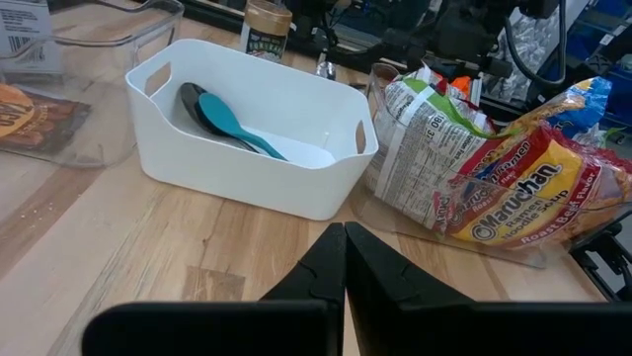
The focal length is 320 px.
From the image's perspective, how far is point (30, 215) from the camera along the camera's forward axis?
220 millimetres

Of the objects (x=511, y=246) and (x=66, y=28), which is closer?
(x=511, y=246)

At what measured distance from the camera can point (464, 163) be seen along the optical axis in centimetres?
25.2

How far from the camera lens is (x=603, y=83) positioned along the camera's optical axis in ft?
1.014

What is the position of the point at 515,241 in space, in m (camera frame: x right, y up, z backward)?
(0.193, -0.059, -0.309)

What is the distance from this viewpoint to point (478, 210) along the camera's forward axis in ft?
0.958

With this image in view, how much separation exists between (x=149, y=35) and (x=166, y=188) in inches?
4.88

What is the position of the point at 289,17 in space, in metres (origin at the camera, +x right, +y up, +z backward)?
(-0.037, 0.213, -0.415)

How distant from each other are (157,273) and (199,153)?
93mm

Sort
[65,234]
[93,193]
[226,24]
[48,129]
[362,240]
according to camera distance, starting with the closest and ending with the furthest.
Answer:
[362,240]
[65,234]
[93,193]
[48,129]
[226,24]

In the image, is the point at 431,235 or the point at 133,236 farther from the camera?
the point at 431,235

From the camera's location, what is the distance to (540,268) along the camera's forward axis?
0.342 meters

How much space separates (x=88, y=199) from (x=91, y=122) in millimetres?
102

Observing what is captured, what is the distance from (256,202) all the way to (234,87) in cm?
14.7

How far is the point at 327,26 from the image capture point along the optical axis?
2.214 feet

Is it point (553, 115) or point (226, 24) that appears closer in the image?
point (553, 115)

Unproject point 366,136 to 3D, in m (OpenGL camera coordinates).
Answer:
(0.044, 0.040, -0.292)

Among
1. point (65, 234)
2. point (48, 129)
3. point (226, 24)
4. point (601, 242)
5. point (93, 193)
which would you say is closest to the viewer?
point (65, 234)

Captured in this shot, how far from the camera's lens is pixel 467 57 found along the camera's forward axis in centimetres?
44.0

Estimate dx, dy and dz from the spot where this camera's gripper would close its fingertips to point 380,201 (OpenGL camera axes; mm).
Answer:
(55, -2, -222)

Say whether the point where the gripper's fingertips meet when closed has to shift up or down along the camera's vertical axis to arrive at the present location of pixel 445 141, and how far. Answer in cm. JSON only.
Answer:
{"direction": "up", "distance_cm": 4.9}

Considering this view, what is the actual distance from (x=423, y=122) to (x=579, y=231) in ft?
0.645

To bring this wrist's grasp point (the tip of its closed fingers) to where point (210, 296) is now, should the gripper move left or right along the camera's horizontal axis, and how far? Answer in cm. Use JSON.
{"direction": "left", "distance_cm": 8.3}

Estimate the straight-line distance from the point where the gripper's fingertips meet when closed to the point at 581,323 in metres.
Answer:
0.077

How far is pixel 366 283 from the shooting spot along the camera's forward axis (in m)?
0.076

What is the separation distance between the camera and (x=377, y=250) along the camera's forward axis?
8.2 cm

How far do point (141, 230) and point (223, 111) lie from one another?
0.530 feet
